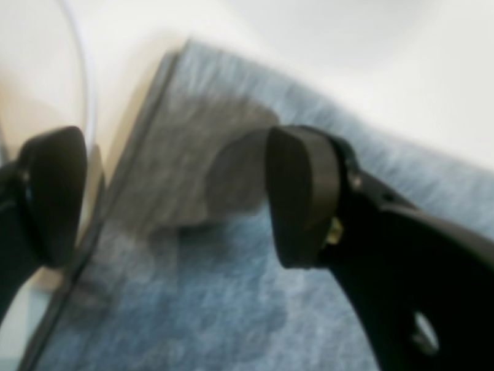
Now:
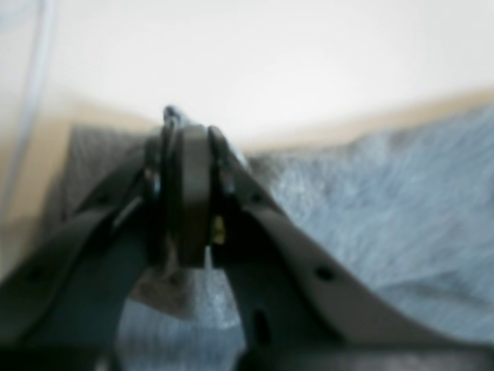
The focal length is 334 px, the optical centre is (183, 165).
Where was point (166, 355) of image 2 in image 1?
out of view
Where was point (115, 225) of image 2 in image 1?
on the gripper
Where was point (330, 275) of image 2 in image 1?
on the gripper
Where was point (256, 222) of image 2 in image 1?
on the gripper
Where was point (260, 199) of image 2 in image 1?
on the gripper
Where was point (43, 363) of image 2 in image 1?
on the gripper
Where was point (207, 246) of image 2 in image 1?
on the gripper
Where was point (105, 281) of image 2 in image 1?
on the gripper
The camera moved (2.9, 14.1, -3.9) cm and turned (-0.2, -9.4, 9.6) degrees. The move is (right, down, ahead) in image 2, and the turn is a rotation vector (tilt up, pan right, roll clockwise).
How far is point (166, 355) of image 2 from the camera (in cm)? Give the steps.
Match in image 1: out of view, so can't triangulate
Depth ≈ 15.5 cm
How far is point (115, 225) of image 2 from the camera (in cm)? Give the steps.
Match in image 1: it moves with the camera, so can't triangulate
Depth ≈ 8.0 cm
